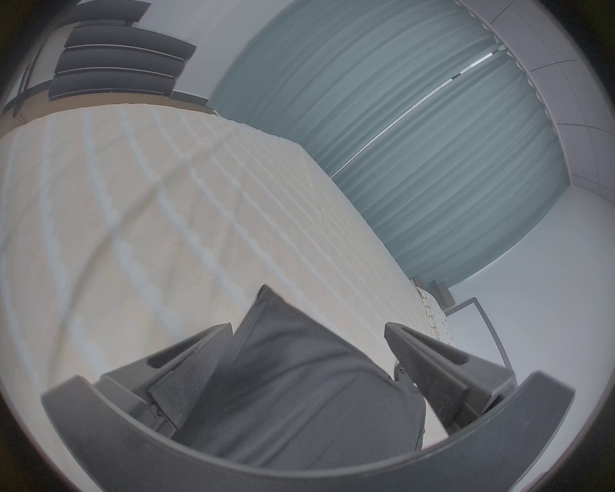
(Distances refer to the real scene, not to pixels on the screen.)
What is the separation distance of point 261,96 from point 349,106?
0.885 metres

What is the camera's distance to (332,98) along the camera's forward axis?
1.118 m

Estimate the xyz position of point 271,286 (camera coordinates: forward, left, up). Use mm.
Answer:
(233, 49, -58)

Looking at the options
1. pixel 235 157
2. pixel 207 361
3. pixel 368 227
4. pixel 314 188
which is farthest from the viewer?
pixel 368 227

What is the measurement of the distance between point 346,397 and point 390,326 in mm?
193

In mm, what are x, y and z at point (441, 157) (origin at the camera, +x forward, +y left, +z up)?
(1048, -1140, 743)

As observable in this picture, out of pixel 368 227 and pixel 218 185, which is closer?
pixel 218 185

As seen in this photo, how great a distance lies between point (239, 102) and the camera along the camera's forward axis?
54.30 inches

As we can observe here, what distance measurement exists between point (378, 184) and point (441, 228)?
2.468 feet

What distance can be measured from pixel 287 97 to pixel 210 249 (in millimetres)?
1716

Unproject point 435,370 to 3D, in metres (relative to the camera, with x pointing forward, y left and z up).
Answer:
(0.045, -0.051, -0.049)

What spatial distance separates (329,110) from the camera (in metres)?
1.170

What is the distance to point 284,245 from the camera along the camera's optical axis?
12.17 inches

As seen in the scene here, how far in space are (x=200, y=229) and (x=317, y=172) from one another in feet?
2.767

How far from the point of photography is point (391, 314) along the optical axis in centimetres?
51.3

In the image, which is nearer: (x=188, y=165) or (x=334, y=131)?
(x=188, y=165)

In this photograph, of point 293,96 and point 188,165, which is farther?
point 293,96

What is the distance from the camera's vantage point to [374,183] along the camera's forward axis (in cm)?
130.6

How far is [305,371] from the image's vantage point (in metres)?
0.178

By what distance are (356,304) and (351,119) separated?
1447 mm

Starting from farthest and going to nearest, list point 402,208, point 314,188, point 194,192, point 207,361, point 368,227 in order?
point 402,208, point 368,227, point 314,188, point 194,192, point 207,361

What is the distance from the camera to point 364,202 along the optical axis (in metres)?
1.391

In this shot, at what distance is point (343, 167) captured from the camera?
1329 millimetres
